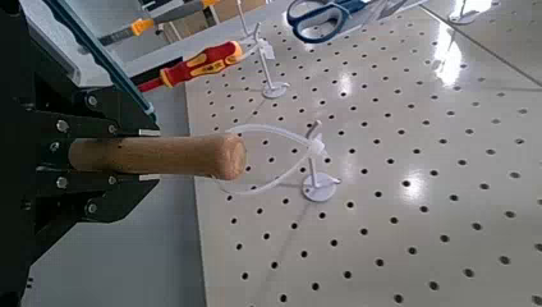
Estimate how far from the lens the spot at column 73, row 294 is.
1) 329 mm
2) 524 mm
1)
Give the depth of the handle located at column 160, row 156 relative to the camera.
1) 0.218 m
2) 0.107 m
2)
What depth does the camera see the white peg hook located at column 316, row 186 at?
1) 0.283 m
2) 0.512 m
1)
